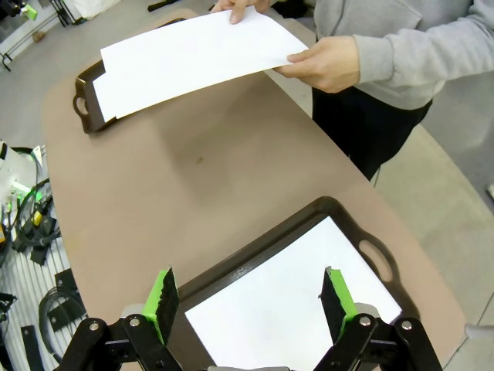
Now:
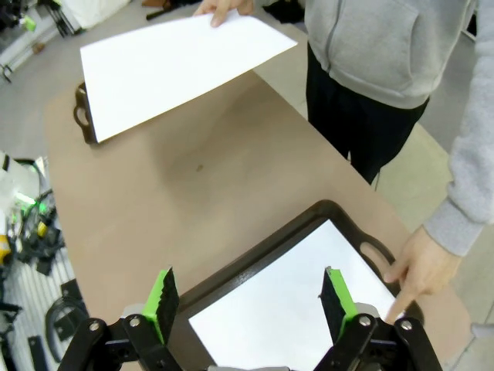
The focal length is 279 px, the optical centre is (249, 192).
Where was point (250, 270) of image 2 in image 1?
[248, 264]
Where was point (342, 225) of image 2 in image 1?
[342, 222]
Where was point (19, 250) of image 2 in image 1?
[14, 239]
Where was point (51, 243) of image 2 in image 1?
[46, 232]
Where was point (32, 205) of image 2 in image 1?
[28, 194]
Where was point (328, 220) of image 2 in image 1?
[328, 217]
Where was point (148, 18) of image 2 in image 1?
[150, 9]
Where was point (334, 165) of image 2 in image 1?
[335, 162]
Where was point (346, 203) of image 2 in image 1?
[347, 200]
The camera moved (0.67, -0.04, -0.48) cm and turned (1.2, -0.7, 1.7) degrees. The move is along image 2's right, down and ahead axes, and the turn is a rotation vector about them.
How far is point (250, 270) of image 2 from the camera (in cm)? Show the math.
Same point in image 1: (248, 264)
Lens distortion: small
With the camera's turn undone = (248, 264) rotated by (-1.2, 0.7, -1.7) degrees = (254, 270)
Disparity in x = 254 - 250 = 4 px, too small to triangulate
Estimated depth ≈ 45.6 cm
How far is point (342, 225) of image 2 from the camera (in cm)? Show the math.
Same point in image 1: (342, 222)
Lens distortion: small
With the camera's turn undone = (342, 222) rotated by (-1.2, 0.7, -1.7) degrees = (347, 225)
Disparity in x = 347 - 342 = 5 px, too small to triangulate
Estimated depth ≈ 45.7 cm
